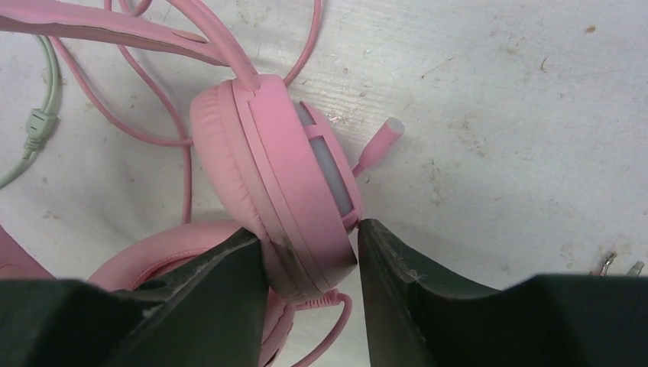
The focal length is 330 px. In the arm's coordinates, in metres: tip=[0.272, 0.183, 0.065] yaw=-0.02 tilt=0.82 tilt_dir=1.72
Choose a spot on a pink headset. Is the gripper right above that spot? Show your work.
Pink headset: at (282, 176)
Going straight down, the gripper lands at: (314, 223)
Offset right in the image ≈ -0.003 m
Offset up in the image ≈ 0.023 m
Image right, in the arm's axes = (cos(yaw), sin(yaw)) = (cos(-0.02), sin(-0.02)) = (1.000, -0.020)
Image up, in the arm's axes = (-sin(yaw), cos(yaw)) = (0.020, 1.000)
Move = offset right · image right + offset up · image up = -0.003 · (1.000, -0.020) + 0.023 · (0.020, 1.000) = (-0.003, 0.023) m
Target = tip + move = (0.272, 0.183) + (-0.003, 0.023) = (0.269, 0.206) m
Distance to move = √((-0.003)² + 0.023²) = 0.023 m
Lined up (within 0.02 m)? 0.023 ≥ 0.02, so no
